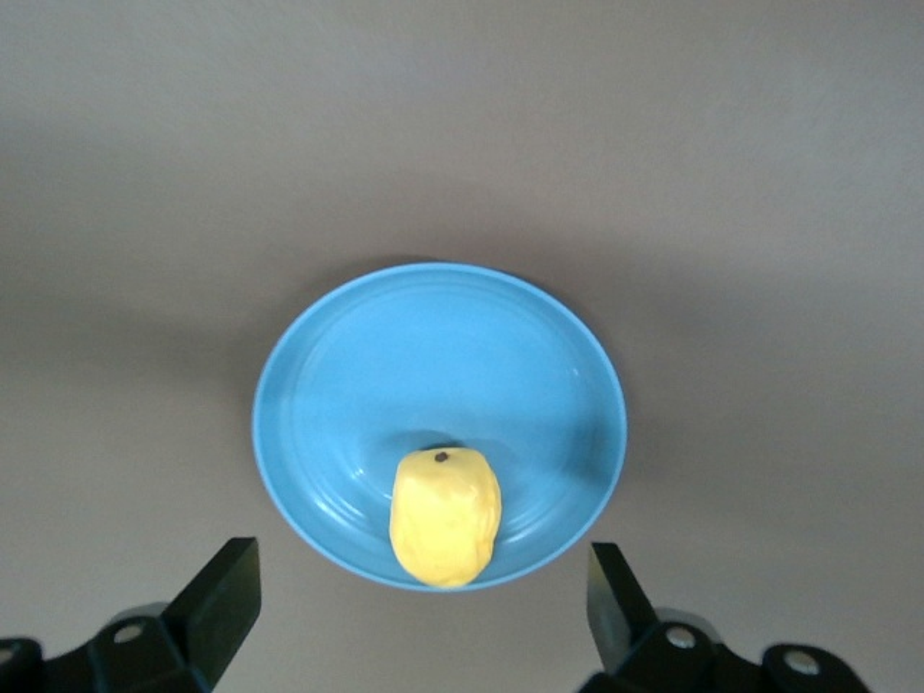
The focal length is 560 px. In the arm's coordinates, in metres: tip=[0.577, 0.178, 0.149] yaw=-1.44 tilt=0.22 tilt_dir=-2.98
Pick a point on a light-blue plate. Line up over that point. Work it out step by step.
Light-blue plate: at (428, 354)
Spot straight below the gripper: (440, 369)
Gap right in the picture ≈ -0.007 m
Gap up in the picture ≈ 0.008 m
Picture right, in the arm's axes = (cos(yaw), sin(yaw)) = (cos(-1.44), sin(-1.44)) = (0.130, -0.991)
Picture up, in the arm's axes = (-sin(yaw), cos(yaw)) = (0.991, 0.130)
Move = gap right × picture right + gap up × picture up = -0.007 × (0.130, -0.991) + 0.008 × (0.991, 0.130) = (0.007, 0.008) m
Target = tip + move = (0.577, 0.178) + (0.007, 0.008) = (0.584, 0.186) m
Distance to move = √(0.007² + 0.008²) = 0.011 m
Lined up already (within 0.02 m)? 0.011 < 0.02, so yes
